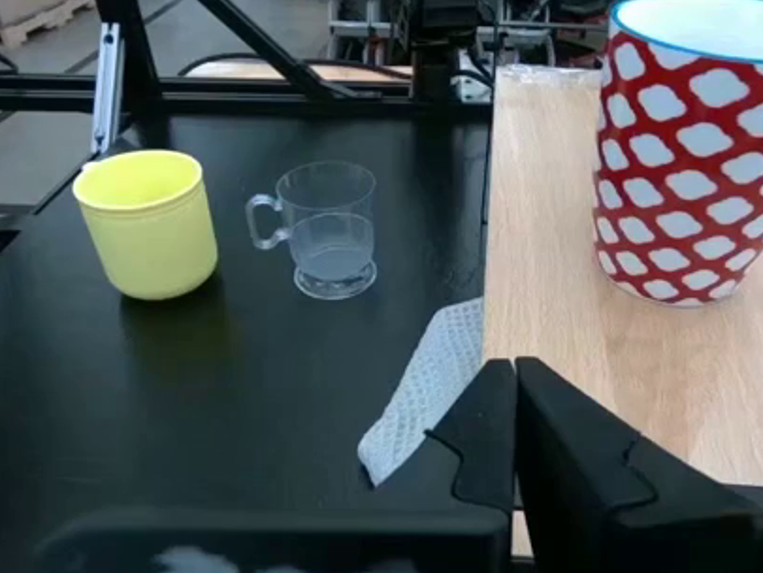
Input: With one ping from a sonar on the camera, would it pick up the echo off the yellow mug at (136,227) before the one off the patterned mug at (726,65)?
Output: no
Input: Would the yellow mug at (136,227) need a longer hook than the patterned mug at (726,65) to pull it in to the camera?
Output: yes
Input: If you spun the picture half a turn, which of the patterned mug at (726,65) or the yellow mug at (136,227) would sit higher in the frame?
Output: the yellow mug
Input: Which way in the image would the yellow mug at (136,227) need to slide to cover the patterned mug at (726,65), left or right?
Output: right
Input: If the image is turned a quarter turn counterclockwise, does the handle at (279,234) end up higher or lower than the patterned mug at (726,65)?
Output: lower
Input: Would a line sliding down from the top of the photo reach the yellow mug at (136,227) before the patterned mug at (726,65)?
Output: no
